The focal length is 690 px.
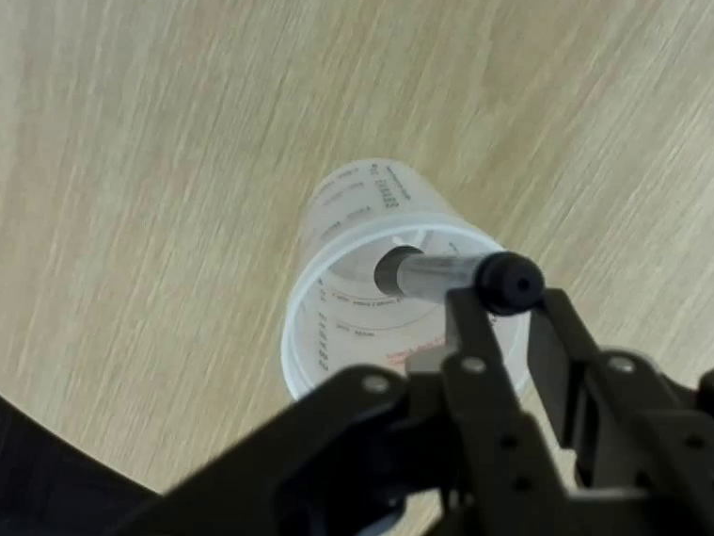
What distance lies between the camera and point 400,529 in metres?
0.411

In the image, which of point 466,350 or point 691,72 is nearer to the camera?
point 466,350

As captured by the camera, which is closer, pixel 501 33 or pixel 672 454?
pixel 672 454

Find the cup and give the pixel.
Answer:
(326,203)

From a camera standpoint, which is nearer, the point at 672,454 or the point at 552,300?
the point at 672,454

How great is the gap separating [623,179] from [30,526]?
4.135ft

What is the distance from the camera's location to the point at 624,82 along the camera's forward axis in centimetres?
31.5

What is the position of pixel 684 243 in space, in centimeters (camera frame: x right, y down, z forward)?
(17.2, -1.3, 35.8)

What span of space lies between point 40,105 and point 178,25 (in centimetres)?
6.6

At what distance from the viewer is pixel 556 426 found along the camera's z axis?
0.145 metres

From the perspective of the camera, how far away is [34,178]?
11.91 inches

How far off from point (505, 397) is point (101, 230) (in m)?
0.248

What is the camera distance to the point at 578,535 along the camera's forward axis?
77 millimetres

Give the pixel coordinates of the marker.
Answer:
(434, 274)

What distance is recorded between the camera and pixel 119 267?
1.066ft

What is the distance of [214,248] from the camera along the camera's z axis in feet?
1.071

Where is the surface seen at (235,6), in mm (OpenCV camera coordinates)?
(-49, -107, 282)

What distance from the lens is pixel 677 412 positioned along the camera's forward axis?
0.341 feet

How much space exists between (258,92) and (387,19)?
0.063 metres
